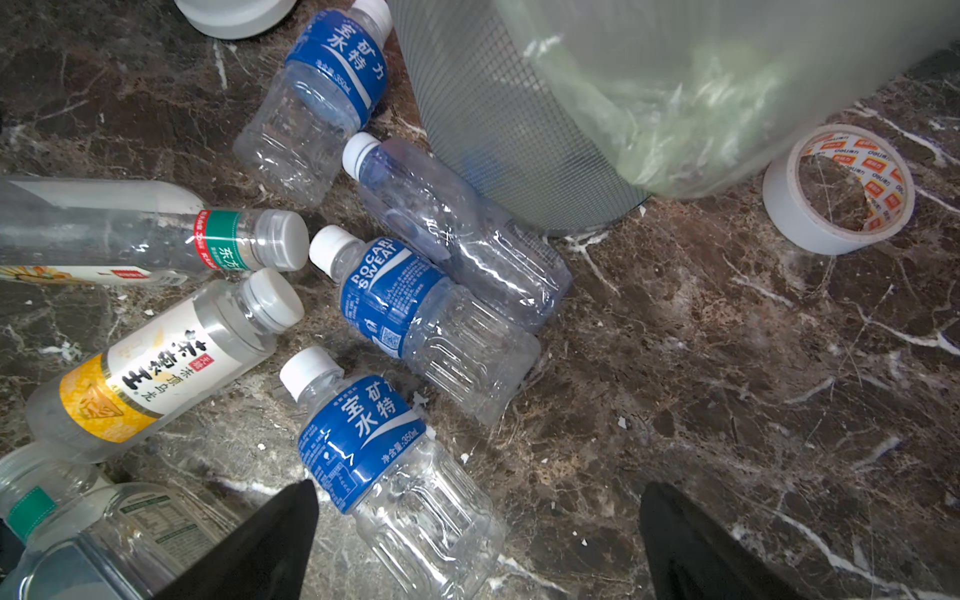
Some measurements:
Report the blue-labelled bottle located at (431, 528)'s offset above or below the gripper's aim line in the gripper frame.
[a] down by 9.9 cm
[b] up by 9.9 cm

[a] down by 9.9 cm

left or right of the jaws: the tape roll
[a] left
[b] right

[b] right

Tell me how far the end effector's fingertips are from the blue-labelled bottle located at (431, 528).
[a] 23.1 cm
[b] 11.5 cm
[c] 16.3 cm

[b] 11.5 cm

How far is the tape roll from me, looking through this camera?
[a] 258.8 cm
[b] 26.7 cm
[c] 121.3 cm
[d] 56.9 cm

[b] 26.7 cm

